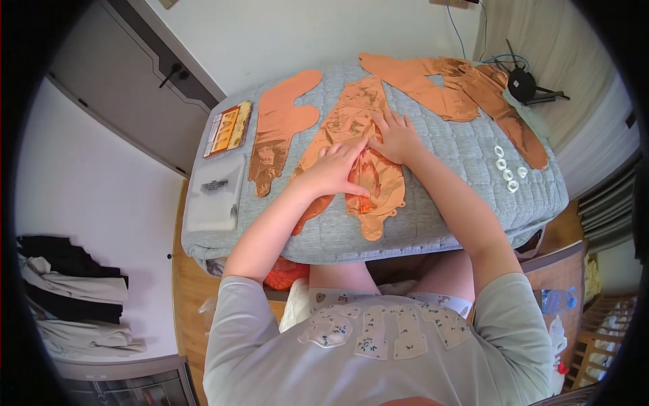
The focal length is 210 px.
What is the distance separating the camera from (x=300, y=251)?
458mm

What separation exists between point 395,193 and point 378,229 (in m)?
0.083

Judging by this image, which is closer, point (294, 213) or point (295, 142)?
point (294, 213)

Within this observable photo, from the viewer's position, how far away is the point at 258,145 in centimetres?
53.4

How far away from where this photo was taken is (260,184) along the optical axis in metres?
0.493

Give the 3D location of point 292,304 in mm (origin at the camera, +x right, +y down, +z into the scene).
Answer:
(-140, 330, 673)

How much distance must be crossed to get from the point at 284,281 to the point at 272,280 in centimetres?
4.5

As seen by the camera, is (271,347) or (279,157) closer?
(271,347)

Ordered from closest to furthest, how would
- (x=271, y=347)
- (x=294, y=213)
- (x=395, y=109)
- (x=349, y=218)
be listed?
(x=271, y=347) < (x=294, y=213) < (x=349, y=218) < (x=395, y=109)

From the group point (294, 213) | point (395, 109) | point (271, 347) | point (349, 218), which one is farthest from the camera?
point (395, 109)

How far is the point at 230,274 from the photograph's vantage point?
349mm

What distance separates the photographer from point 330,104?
0.518 m

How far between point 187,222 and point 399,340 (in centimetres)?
62.0

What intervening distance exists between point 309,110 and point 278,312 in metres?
0.713

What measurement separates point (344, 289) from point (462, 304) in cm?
35.7

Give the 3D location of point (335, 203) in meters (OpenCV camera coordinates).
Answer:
(0.006, -0.017, 0.438)

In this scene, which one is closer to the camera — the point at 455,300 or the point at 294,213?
the point at 294,213

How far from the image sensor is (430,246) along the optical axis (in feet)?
1.843

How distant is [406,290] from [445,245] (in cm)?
19.2

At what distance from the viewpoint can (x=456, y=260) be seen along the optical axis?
0.600 meters

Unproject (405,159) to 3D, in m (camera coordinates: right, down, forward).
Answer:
(0.153, -0.106, 0.403)

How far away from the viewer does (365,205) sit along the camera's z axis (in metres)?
0.419

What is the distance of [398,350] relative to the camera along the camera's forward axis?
22.4 cm
